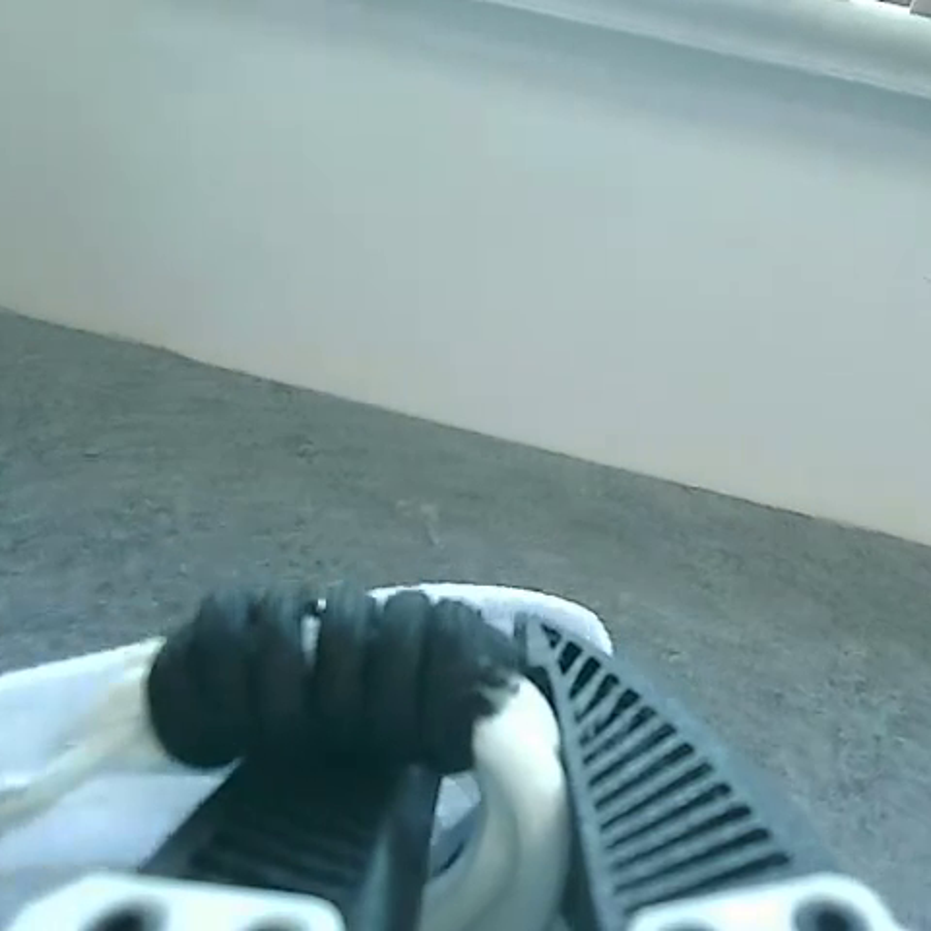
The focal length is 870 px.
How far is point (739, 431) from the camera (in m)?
0.522
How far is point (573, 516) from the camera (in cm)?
48.9
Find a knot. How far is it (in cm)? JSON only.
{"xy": [332, 675], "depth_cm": 10.0}
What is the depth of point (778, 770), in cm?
35.7
